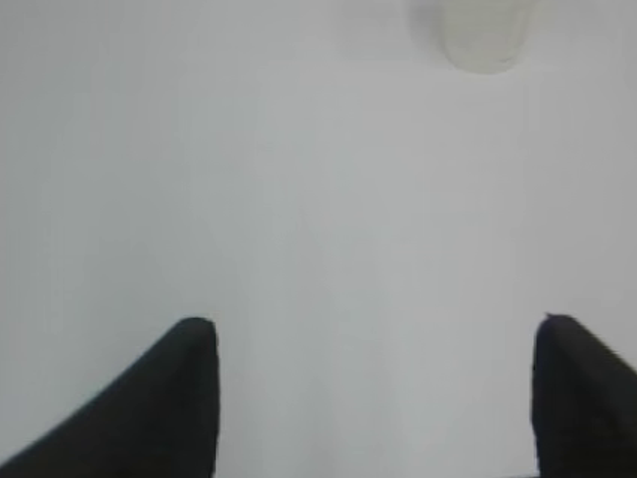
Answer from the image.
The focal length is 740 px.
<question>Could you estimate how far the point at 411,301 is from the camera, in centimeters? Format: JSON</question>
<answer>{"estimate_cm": 38.9}</answer>
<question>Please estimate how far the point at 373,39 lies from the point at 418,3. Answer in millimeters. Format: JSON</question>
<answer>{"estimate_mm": 50}</answer>
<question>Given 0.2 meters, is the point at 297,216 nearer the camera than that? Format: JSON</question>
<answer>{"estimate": false}</answer>
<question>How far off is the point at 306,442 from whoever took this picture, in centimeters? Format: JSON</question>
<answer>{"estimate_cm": 35.3}</answer>
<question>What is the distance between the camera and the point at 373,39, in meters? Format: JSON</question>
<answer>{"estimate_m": 0.501}</answer>
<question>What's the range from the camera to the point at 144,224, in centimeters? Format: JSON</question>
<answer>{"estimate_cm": 42.6}</answer>
